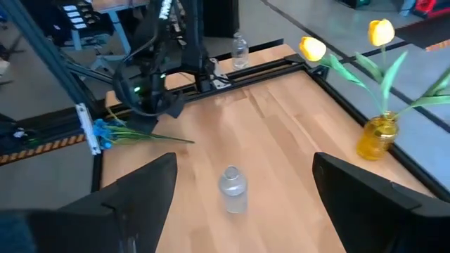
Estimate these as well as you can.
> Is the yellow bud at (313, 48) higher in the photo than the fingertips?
Yes.
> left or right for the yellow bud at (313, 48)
Right.
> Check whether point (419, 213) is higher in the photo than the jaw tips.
No.
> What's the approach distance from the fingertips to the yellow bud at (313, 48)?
0.315 metres.
